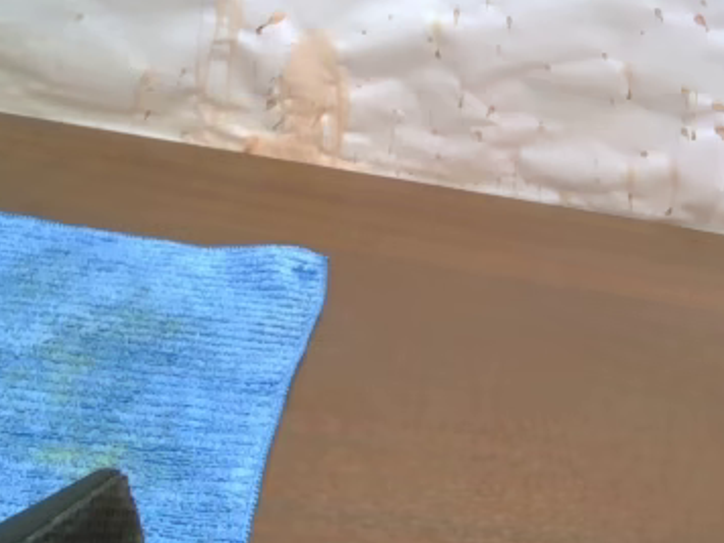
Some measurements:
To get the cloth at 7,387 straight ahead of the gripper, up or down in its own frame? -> down
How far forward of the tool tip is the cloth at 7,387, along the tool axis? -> 17.0 cm
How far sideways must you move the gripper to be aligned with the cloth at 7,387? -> left by 21.9 cm
